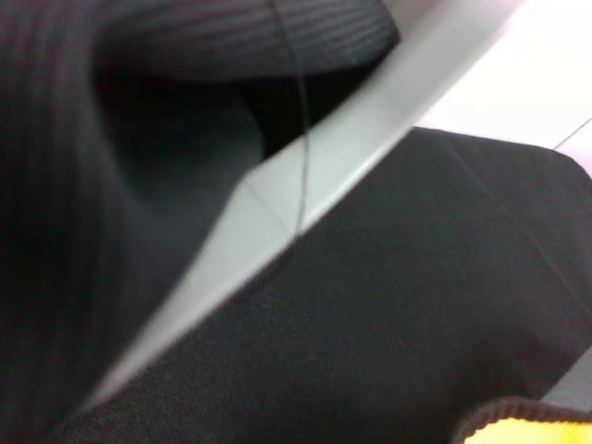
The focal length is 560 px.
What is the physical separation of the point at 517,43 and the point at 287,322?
1.317 ft

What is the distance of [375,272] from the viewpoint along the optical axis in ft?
1.210

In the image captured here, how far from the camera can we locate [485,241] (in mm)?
485

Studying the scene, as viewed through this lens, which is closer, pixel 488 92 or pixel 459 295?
pixel 459 295

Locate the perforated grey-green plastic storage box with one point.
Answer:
(306, 177)

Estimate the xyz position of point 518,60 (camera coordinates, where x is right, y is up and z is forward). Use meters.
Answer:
(0.229, 0.164, 0.570)

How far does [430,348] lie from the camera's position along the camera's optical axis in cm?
35.3

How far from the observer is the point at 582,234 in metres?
0.634

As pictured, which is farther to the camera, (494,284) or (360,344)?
(494,284)

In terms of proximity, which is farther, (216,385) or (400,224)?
(400,224)

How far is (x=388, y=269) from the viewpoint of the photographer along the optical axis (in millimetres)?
380

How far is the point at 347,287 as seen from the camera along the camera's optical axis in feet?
1.126

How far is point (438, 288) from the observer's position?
400mm

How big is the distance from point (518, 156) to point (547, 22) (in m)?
0.176

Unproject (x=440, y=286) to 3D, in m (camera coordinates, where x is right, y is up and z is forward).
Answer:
(0.108, -0.044, 0.404)

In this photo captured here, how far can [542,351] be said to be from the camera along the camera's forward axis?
0.427m

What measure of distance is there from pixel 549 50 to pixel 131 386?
537 millimetres

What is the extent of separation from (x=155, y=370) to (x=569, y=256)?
476 mm
